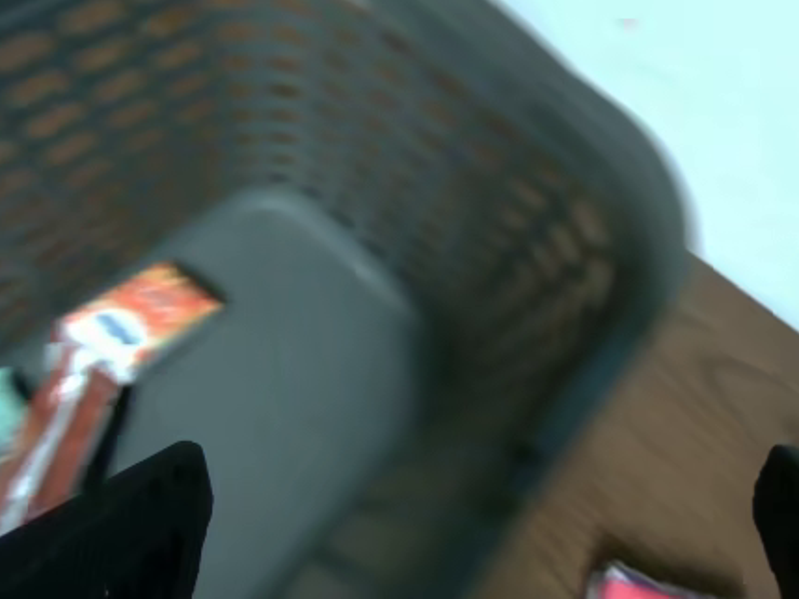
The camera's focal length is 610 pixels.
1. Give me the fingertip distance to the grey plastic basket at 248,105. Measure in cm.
My estimate: 36.7 cm.
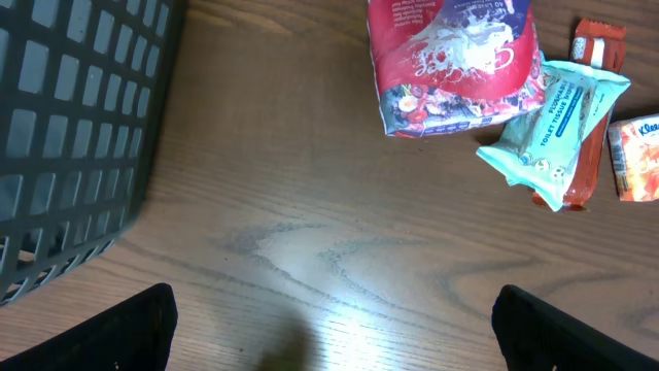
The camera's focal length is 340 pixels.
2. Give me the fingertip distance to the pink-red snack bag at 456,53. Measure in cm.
My estimate: 23.9 cm.
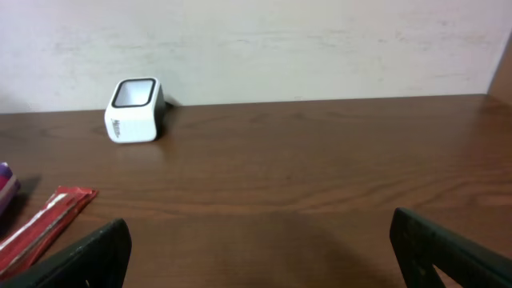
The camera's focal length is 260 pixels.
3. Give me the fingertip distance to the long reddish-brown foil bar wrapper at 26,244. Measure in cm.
My estimate: 30.1 cm.
